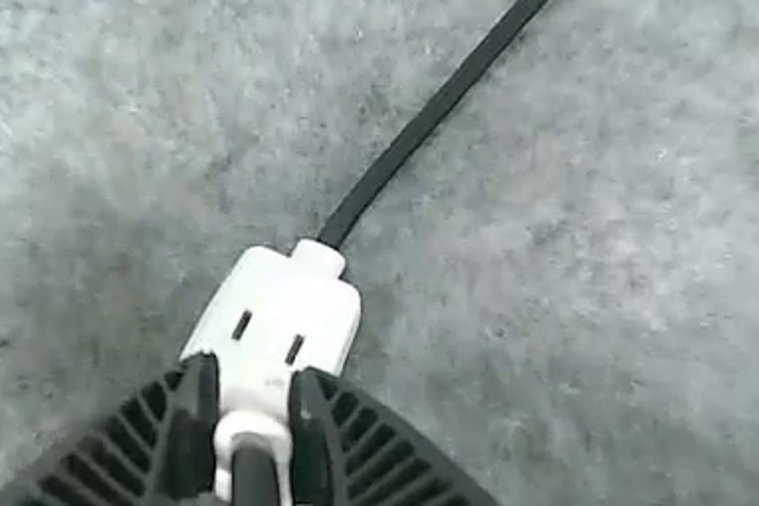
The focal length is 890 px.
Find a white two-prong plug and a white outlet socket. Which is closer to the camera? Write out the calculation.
White two-prong plug: at (256, 453), depth ≈ 11.8 cm
White outlet socket: at (280, 306), depth ≈ 17.9 cm
Comparison: 11.8 < 17.9
Answer: white two-prong plug
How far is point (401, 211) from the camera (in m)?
0.206
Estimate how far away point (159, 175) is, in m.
0.216
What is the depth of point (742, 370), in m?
0.186
